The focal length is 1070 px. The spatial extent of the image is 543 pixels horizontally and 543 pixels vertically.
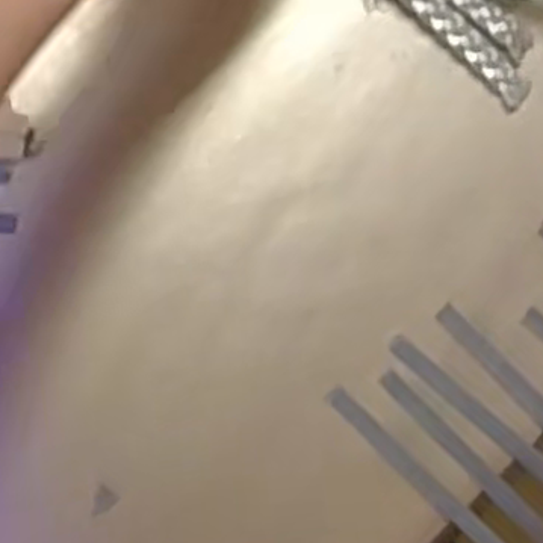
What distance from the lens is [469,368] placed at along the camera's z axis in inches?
16.62

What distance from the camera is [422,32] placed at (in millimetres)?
420

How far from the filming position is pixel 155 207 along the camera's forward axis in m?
0.42

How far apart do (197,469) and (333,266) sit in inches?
3.69

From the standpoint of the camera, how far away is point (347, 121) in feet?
1.37

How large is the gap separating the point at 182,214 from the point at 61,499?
117mm

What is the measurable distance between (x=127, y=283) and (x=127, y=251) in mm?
12

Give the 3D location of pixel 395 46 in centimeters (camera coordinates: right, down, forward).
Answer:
(4.9, -8.9, 42.0)

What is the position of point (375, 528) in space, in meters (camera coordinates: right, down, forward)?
(0.040, 0.100, 0.413)

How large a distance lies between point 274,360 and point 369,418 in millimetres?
43

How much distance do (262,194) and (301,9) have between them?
7.5 centimetres

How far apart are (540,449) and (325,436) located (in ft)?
0.28

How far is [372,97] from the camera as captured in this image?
1.375ft

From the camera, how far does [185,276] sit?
416mm

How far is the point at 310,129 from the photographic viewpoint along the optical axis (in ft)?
1.37

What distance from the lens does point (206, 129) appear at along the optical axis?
0.42 meters

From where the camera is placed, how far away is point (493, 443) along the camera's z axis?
0.42 meters

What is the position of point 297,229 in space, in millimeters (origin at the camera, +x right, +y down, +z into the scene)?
(10, -16, 416)
